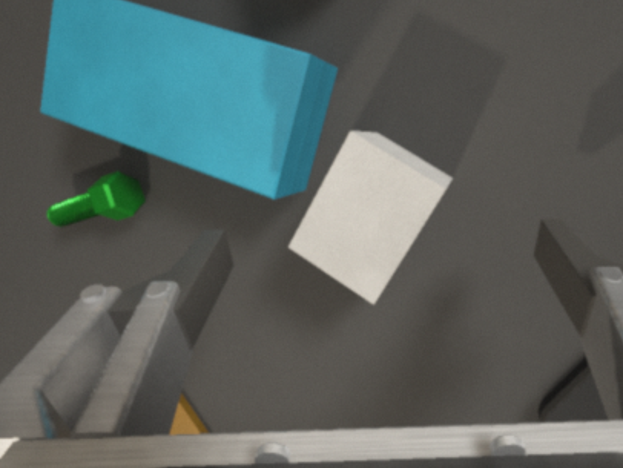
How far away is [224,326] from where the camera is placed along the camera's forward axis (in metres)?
0.204

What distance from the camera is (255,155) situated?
143 millimetres

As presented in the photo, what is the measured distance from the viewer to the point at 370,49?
14.5cm

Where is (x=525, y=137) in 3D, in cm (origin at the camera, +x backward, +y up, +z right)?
(-12.9, 3.5, 7.9)

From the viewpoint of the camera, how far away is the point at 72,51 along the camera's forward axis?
16.5cm

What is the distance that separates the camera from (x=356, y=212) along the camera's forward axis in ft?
0.415

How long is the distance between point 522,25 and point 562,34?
0.046 ft

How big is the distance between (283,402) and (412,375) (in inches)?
2.59

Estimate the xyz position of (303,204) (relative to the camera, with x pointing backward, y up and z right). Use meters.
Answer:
(-0.172, 0.013, -0.003)

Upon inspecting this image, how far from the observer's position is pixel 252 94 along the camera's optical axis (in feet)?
0.453

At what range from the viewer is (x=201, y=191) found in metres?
0.191

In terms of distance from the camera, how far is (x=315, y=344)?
0.609 ft

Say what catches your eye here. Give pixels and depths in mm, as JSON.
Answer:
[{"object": "block", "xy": [369, 212], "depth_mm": 125}, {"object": "bolt", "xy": [103, 200], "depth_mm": 189}]
